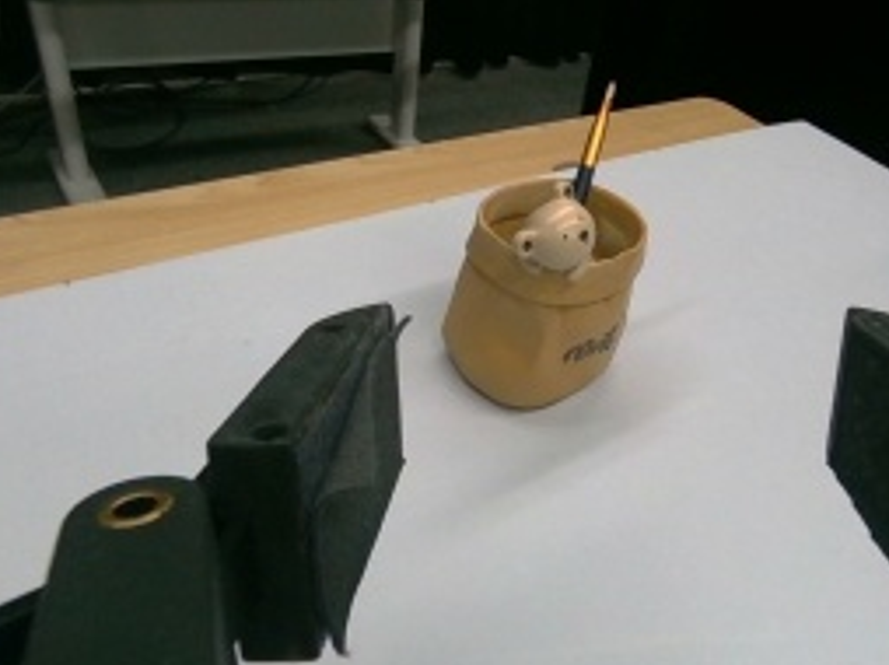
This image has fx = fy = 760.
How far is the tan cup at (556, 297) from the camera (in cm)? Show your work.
True size ≈ 7.5 cm
Edge pixels: (459, 269), (624, 317)
Apparent size = sqrt((624 - 459)^2 + (317 - 269)^2) = 172 px
Distance = focal length * true size / apparent size = 760 * 7.5 / 172 = 33.1 cm
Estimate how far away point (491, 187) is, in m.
0.534
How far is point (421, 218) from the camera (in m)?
0.453
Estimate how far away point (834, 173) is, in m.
0.607
